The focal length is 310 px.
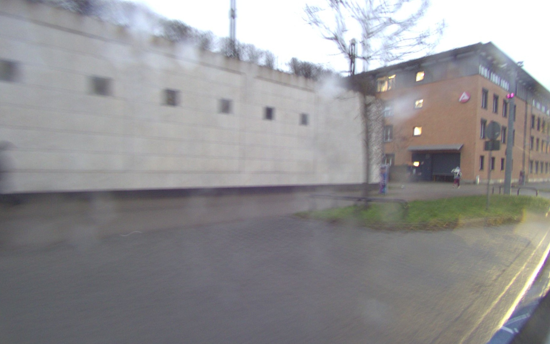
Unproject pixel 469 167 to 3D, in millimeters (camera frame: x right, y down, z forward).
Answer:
(20299, -453, 33227)

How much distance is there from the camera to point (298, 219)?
7.78 meters

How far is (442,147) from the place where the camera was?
1349 inches

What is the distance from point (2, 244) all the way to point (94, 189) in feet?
8.89

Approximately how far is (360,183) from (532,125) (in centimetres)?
4273

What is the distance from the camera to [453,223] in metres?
8.22

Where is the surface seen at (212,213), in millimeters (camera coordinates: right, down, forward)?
(-1663, 1065, 8106)

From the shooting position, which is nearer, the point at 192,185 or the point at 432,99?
the point at 192,185

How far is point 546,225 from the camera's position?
9.23m

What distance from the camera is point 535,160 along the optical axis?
162ft

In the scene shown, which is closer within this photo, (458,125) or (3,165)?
(3,165)

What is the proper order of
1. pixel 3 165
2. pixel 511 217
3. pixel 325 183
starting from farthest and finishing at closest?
pixel 325 183 > pixel 511 217 > pixel 3 165

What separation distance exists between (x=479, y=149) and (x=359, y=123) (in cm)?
2110

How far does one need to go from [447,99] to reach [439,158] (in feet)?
20.7

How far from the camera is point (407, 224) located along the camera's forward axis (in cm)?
766

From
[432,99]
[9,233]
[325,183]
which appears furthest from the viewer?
[432,99]

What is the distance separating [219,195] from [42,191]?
18.9 ft

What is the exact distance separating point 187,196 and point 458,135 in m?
32.5

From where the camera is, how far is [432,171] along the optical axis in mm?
36144

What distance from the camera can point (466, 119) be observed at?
33.5 meters

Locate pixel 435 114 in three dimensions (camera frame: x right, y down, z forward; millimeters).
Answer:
(18120, -6271, 35849)

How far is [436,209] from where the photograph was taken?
9.58m
